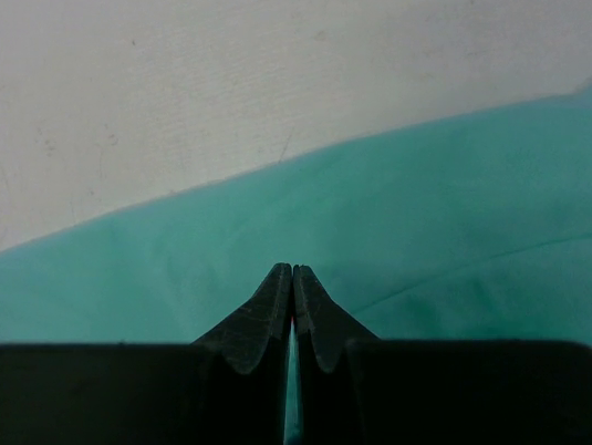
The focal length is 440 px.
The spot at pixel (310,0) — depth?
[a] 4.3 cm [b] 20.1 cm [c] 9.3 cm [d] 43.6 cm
[b]
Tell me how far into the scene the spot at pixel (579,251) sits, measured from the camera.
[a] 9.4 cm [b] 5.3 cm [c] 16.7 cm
[c]
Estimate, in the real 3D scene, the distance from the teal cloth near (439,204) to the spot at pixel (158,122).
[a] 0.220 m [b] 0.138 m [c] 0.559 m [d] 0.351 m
[b]
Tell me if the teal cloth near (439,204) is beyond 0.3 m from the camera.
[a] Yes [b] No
[b]
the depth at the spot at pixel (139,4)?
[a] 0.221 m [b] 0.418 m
[a]
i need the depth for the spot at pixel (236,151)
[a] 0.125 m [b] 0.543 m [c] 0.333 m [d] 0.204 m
[d]
